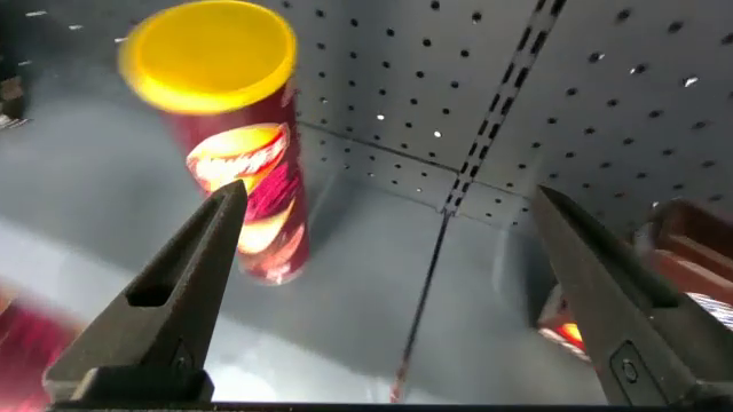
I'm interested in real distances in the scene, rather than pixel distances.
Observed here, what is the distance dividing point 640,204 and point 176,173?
0.44 m

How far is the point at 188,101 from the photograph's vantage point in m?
0.17

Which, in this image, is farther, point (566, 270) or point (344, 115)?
point (344, 115)

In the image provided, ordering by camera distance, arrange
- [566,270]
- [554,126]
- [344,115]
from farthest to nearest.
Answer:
[344,115] > [554,126] > [566,270]

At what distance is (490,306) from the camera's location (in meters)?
0.34

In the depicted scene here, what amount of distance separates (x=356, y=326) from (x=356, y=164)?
0.16m

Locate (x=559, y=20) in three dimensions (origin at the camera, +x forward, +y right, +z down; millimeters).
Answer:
(217, 115, -109)

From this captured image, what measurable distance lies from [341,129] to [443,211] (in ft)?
0.45

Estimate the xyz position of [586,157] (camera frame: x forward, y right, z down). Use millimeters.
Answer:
(288, 174, -37)

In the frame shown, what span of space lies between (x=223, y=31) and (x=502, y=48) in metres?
0.17

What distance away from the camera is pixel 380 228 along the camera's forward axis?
380mm

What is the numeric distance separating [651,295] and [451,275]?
28.2cm

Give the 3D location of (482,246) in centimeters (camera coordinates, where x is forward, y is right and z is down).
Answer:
(37.6, 12.0, 4.2)

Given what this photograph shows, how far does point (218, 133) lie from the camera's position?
0.622ft

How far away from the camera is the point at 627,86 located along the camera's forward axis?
0.771 feet

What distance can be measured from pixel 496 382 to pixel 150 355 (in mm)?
302

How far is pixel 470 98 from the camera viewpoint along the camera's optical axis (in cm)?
28.2

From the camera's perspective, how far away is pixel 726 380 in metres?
0.06

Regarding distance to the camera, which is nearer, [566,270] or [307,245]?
[566,270]

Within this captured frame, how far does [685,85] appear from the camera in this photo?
22.2 centimetres

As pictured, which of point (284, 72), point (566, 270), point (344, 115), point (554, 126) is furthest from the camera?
point (344, 115)

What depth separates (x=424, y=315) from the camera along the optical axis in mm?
332
